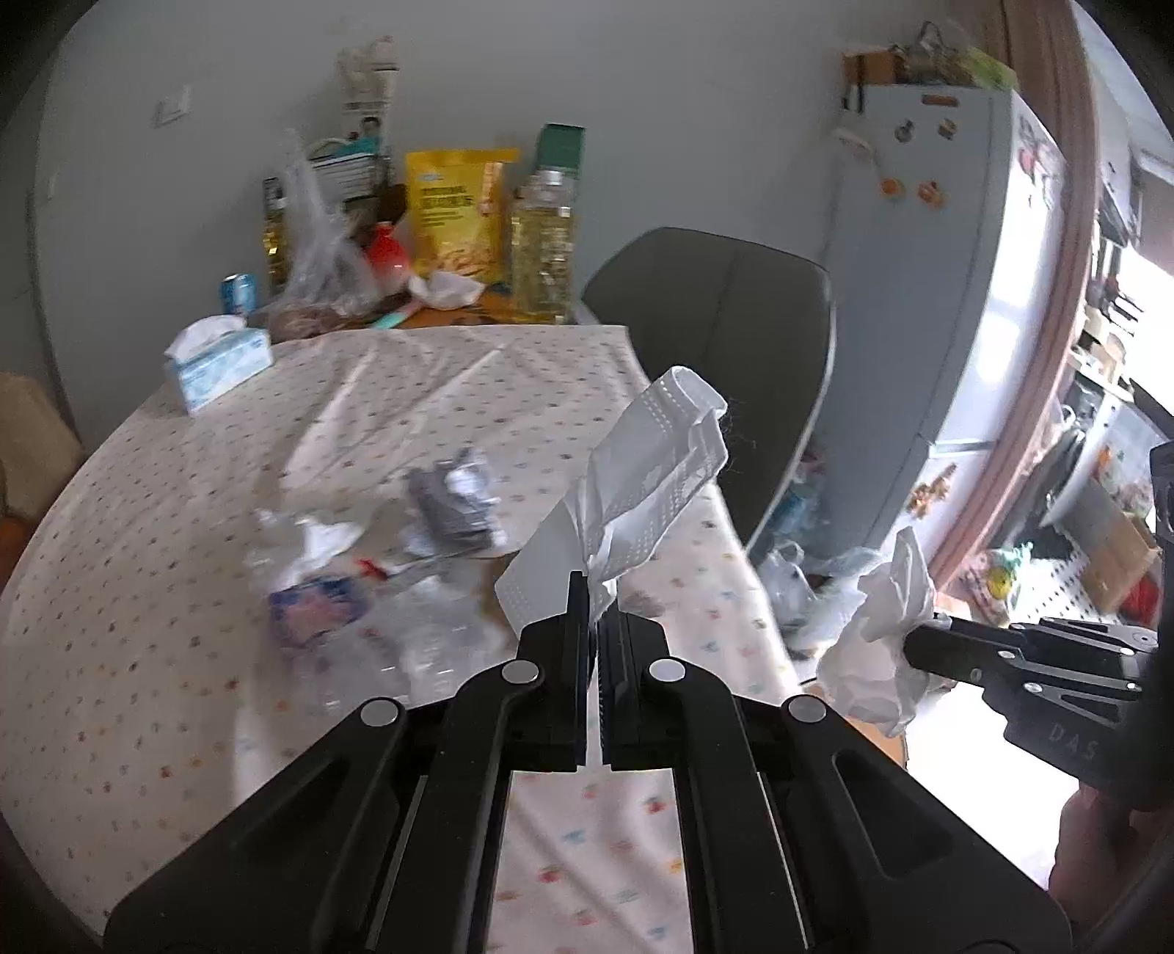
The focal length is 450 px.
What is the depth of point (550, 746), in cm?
6.3
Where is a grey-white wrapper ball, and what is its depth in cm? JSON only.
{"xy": [456, 500], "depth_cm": 23.6}
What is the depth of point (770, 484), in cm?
68.6
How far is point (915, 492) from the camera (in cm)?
87.4
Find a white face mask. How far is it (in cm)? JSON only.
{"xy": [646, 470], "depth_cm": 12.2}
